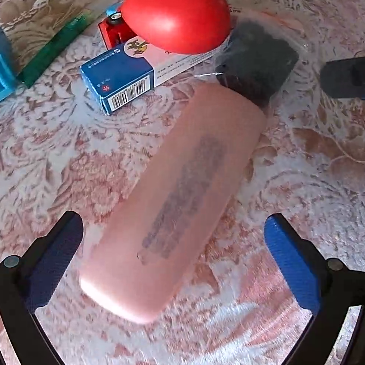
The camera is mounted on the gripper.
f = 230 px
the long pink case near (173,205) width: 4 cm
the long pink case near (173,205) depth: 11 cm
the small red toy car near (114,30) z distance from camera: 14 cm
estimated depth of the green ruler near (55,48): 16 cm
